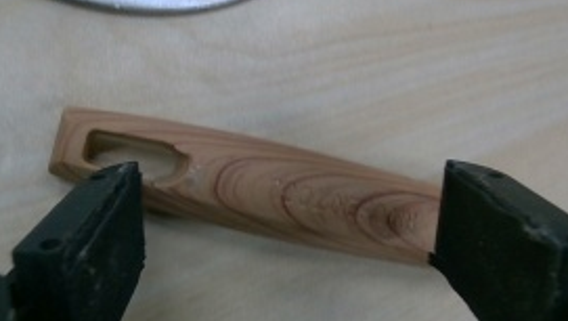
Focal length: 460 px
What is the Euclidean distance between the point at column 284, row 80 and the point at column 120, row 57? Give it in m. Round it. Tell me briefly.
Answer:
Roughly 0.05 m in a straight line.
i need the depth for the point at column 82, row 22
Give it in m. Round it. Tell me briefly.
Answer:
Its depth is about 0.11 m.
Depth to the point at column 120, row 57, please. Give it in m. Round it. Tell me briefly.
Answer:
0.12 m.
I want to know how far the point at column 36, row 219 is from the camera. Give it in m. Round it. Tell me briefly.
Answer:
Roughly 0.10 m from the viewpoint.
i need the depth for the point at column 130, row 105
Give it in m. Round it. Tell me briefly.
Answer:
Estimated at 0.12 m.
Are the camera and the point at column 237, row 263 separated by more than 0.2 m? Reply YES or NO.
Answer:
NO
